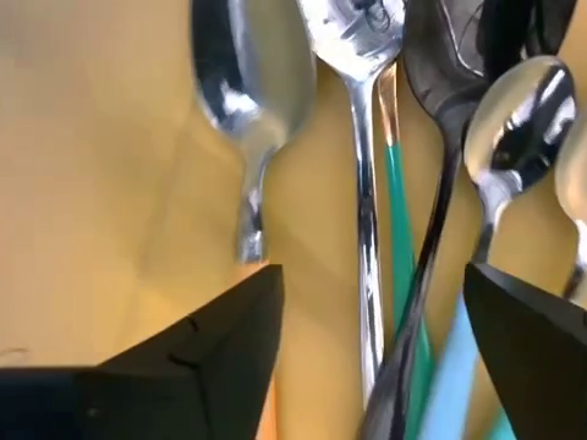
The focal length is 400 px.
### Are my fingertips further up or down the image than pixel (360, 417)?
up

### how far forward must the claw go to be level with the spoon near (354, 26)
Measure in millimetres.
24 millimetres

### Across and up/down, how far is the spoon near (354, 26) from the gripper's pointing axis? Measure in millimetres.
left 8 millimetres, up 67 millimetres

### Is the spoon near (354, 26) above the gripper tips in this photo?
yes

